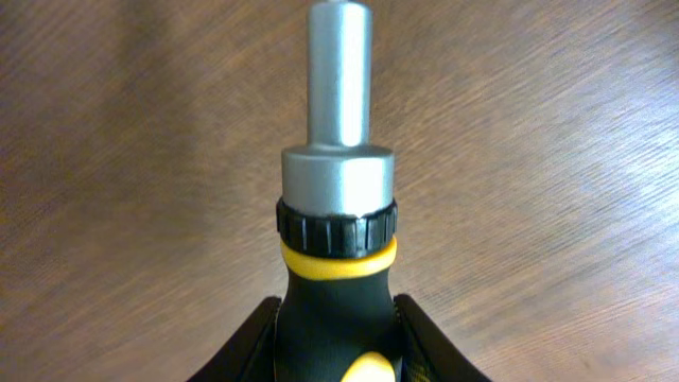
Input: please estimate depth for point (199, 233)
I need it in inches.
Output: Approximately 6.4 in
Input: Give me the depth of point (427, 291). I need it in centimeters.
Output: Approximately 16.9 cm
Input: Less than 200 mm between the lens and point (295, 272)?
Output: Yes
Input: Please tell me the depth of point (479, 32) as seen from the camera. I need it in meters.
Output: Approximately 0.125 m
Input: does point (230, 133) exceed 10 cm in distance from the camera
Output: Yes
